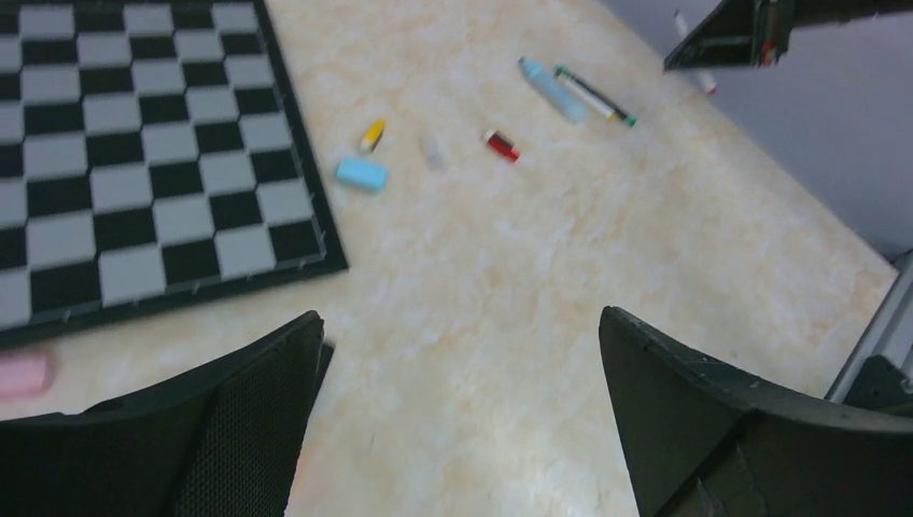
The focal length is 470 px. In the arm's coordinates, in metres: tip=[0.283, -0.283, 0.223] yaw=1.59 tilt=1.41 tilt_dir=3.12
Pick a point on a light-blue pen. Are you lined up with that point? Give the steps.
Light-blue pen: at (552, 91)
Spot straight below the gripper: (392, 435)
Error right in the picture ~ 0.145 m
Error up in the picture ~ 0.369 m
Picture right, in the arm's axes = (cos(yaw), sin(yaw)) = (cos(1.59), sin(1.59)) = (-0.019, 1.000)
Picture up, in the arm's axes = (-sin(yaw), cos(yaw)) = (-1.000, -0.019)
Move = error right * picture right + error up * picture up = 0.145 * (-0.019, 1.000) + 0.369 * (-1.000, -0.019) = (-0.372, 0.138) m
Target = tip + move = (0.283, -0.283) + (-0.372, 0.138) = (-0.089, -0.145) m
Distance to move = sqrt((-0.372)**2 + 0.138**2) = 0.397 m
Lined up (within 0.02 m)? 0.397 >= 0.02, so no
